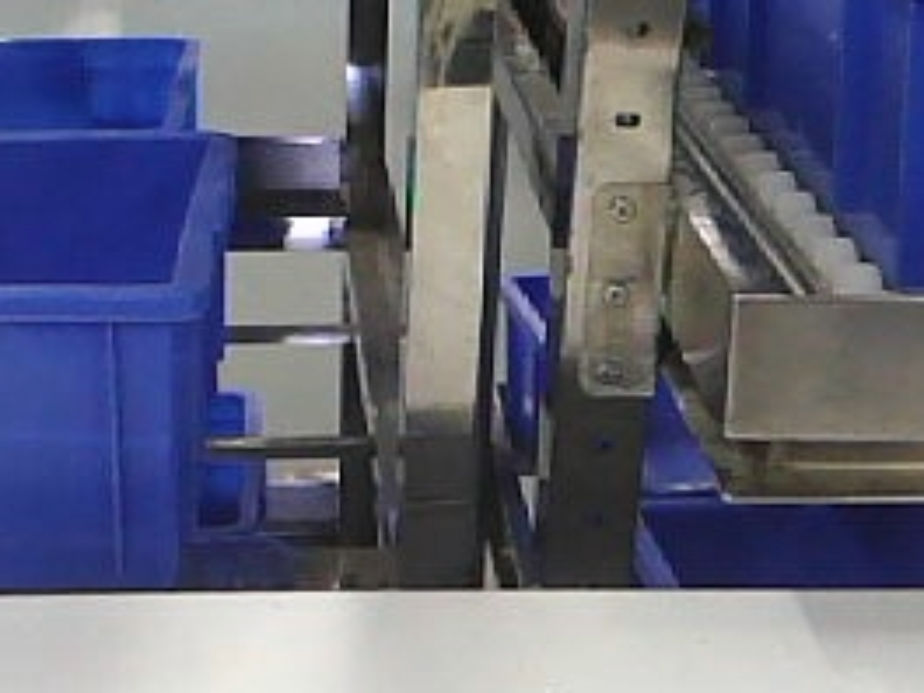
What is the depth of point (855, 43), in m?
0.86
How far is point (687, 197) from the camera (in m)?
0.88
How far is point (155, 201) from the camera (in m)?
1.20
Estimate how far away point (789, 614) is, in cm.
83.8
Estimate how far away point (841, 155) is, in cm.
88.4
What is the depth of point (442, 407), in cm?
97.3
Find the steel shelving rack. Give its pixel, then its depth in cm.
(775, 390), 77.0 cm
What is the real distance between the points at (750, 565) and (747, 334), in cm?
68.3
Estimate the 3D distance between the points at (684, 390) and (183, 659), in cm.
29.4
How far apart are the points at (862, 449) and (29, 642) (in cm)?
40.5
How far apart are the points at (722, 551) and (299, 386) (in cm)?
99.9
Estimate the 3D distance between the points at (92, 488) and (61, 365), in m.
0.07
